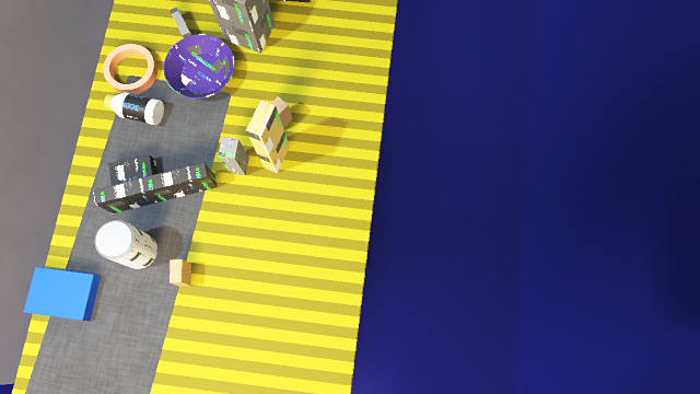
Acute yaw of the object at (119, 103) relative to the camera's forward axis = 73°
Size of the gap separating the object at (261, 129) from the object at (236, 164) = 3.3 cm
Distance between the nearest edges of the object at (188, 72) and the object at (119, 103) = 3.1 cm
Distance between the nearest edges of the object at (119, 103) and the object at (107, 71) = 0.8 cm
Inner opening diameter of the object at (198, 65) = 13.4 cm
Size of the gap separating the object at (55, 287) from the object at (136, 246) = 4.9 cm
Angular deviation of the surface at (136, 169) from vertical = 90°
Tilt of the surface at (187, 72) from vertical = 88°
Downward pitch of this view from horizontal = 75°
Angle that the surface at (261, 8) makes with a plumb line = 0°
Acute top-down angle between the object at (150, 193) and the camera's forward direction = 78°
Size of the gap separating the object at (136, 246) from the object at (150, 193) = 5.0 cm
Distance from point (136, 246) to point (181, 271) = 8.6 cm
